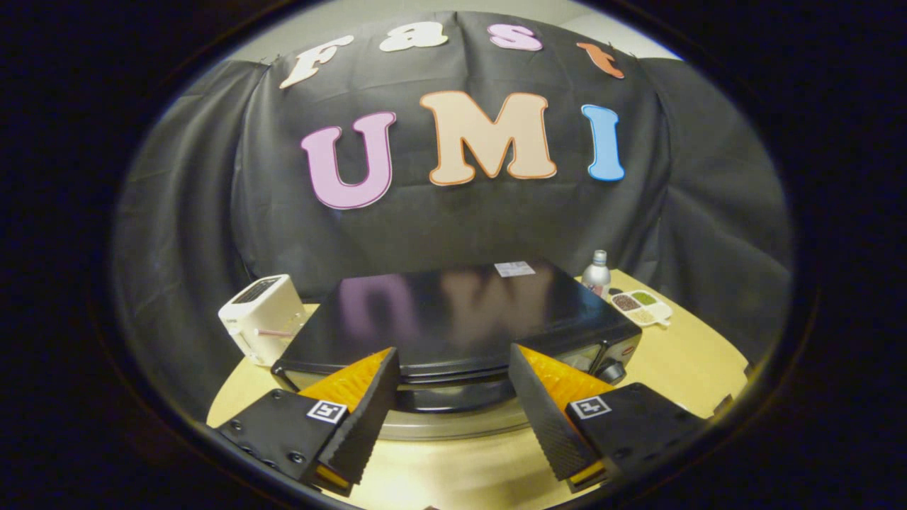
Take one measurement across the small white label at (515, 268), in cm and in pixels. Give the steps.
Real size ~ 5.1 cm
Endpoints: (496, 271), (532, 267)
Size in pixels = sqrt((532 - 496)**2 + (271 - 267)**2) = 36 px
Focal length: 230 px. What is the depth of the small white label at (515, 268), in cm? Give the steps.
Distance from the camera = focal length * real size / size in pixels = 230 * 5.1 / 36 = 32.6 cm
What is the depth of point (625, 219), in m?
0.649
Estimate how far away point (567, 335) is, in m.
0.163
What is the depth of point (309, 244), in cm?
60.3
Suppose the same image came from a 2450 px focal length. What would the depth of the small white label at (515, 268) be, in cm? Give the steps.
Distance from the camera = focal length * real size / size in pixels = 2450 * 5.1 / 36 = 347.1 cm
